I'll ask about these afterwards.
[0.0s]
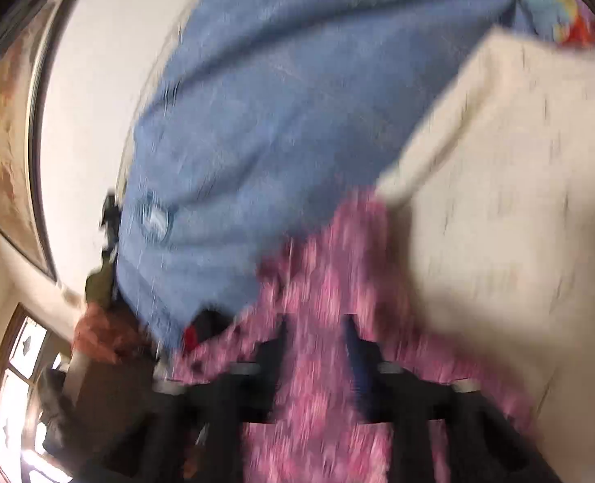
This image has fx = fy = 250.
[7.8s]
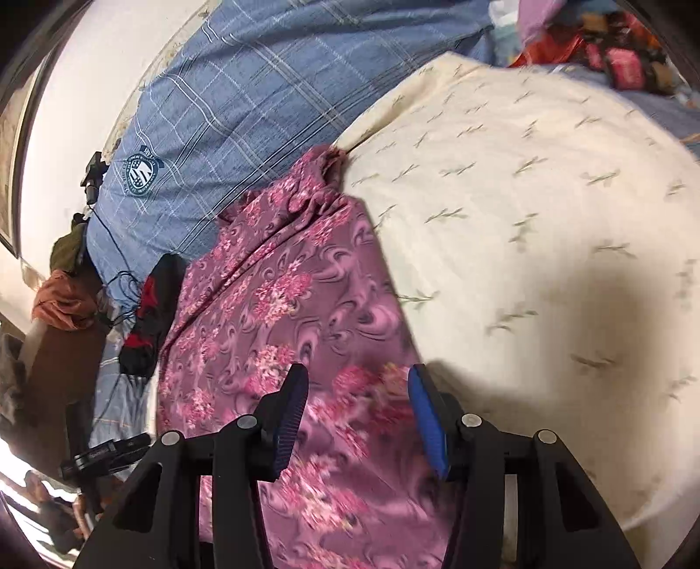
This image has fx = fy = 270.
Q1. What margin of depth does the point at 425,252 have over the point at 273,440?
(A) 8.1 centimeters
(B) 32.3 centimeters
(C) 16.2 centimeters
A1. (A)

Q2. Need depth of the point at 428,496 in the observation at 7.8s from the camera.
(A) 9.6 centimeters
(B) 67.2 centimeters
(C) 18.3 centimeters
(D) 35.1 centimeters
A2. (A)

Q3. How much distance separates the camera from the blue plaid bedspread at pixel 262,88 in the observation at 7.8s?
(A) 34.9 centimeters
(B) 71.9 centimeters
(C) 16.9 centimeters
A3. (A)

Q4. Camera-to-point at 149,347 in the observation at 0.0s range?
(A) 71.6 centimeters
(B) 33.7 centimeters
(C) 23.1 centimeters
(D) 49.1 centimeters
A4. (A)

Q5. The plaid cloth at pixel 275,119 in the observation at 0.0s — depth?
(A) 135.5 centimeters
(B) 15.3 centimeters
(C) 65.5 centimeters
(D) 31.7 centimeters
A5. (D)

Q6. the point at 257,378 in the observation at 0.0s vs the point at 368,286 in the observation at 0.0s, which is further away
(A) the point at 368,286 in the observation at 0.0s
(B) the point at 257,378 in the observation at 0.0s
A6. (A)

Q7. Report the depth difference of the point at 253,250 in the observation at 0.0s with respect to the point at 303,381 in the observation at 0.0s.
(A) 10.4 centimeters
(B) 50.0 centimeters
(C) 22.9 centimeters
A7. (C)

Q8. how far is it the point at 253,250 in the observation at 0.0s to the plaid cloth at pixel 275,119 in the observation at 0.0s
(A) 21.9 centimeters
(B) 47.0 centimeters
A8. (A)

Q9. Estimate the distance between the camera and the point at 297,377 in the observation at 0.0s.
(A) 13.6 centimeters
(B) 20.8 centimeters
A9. (B)

